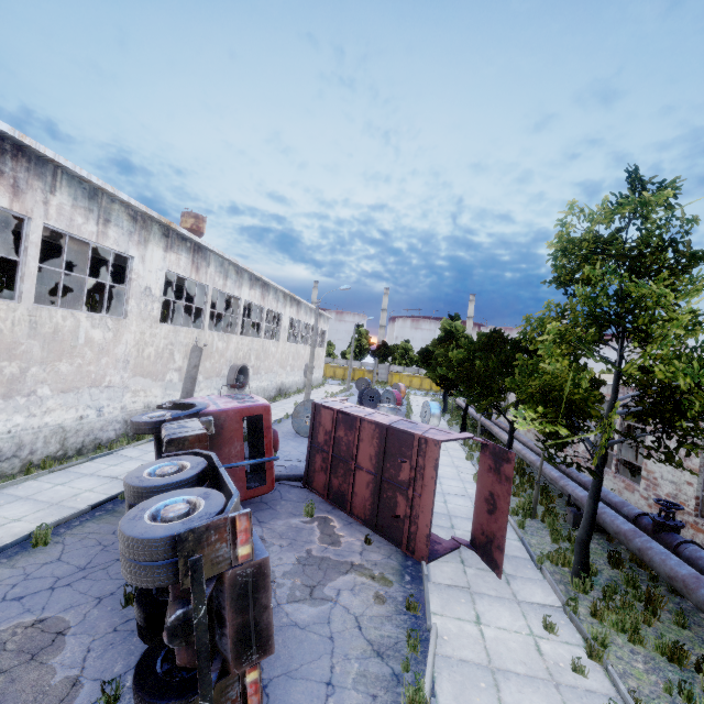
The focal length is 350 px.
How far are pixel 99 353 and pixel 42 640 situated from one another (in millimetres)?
10514

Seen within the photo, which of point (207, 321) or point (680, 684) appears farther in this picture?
point (207, 321)

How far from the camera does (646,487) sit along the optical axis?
528 inches

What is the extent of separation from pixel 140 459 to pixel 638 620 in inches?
614

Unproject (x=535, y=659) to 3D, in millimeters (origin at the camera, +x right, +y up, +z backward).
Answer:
(3254, -5462, -6254)

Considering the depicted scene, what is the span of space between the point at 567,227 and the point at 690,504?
9967 millimetres

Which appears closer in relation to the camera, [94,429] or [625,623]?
[625,623]

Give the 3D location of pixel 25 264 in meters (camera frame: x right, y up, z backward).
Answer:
(-9.95, 2.67, -10.73)

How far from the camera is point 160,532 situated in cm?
414

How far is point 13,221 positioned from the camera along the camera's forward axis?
12.8 m

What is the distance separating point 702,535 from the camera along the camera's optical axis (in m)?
10.8

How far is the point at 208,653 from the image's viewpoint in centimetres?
400

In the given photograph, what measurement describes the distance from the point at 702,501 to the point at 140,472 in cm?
1575

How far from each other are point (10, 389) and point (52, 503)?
3828 mm

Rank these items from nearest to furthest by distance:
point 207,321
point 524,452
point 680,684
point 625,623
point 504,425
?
point 680,684 < point 625,623 < point 524,452 < point 207,321 < point 504,425

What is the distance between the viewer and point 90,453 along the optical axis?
539 inches

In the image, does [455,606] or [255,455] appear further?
[255,455]

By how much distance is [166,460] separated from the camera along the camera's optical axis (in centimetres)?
643

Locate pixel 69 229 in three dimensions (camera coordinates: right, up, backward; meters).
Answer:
(-9.57, 4.16, -11.95)

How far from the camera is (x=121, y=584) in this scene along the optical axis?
6.91 metres

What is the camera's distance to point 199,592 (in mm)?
3916

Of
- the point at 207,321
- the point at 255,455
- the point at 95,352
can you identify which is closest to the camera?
the point at 255,455

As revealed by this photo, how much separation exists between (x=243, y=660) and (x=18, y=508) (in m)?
8.66
